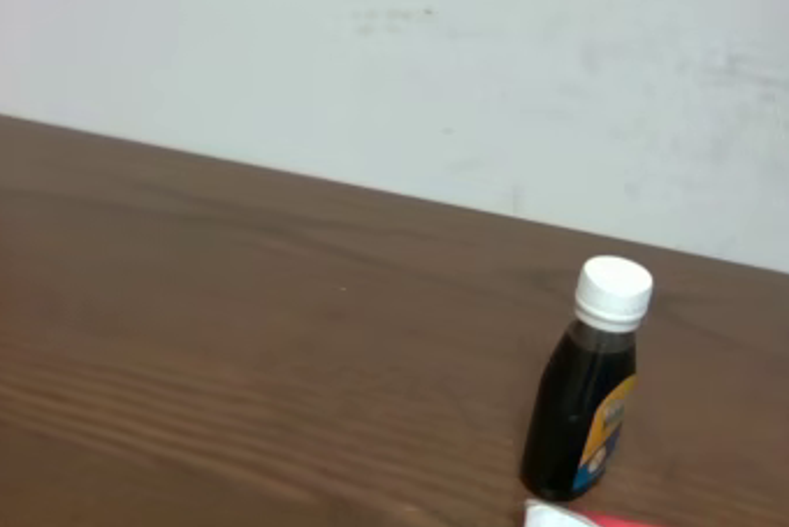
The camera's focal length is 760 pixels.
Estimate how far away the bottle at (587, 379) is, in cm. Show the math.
True size ≈ 3.8 cm
Endpoints: (545, 366), (629, 393)
Apparent size = √((629 - 545)² + (393 - 366)²) = 88 px
Distance from the camera = focal length · true size / apparent size = 760 · 3.8 / 88 = 32.8 cm
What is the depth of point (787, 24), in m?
0.501
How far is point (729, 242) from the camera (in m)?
0.589
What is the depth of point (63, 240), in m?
0.490
